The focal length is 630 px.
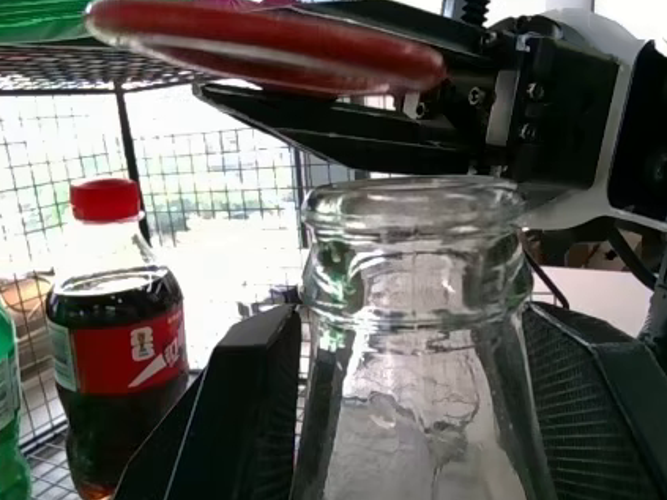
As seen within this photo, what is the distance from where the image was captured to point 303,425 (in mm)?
88

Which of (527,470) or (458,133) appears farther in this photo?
(458,133)

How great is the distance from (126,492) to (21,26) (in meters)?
0.125

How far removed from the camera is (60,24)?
6.16 inches

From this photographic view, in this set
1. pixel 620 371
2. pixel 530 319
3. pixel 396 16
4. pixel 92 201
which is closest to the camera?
pixel 620 371

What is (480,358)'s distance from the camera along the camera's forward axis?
3.31 inches

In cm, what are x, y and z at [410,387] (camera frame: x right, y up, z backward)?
(1.1, -1.9, -8.3)

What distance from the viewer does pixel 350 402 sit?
8.5cm

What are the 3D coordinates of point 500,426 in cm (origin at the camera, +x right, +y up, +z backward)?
(2.2, -2.4, -8.2)

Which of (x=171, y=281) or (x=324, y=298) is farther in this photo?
(x=171, y=281)

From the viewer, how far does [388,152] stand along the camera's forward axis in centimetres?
14.7

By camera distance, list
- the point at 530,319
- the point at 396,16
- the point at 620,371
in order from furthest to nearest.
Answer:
the point at 396,16, the point at 530,319, the point at 620,371

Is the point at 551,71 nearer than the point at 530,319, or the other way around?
the point at 530,319

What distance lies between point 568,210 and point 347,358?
0.101m

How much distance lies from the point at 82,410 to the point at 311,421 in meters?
0.245

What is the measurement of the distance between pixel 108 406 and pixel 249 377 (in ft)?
0.771

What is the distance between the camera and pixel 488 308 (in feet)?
0.282

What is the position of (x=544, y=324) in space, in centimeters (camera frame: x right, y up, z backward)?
(3.1, -1.1, -9.1)

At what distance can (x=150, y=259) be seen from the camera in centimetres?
30.4

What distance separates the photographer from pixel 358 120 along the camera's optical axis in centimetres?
14.2

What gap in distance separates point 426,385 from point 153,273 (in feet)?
0.775

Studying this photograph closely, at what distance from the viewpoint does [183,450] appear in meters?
0.067
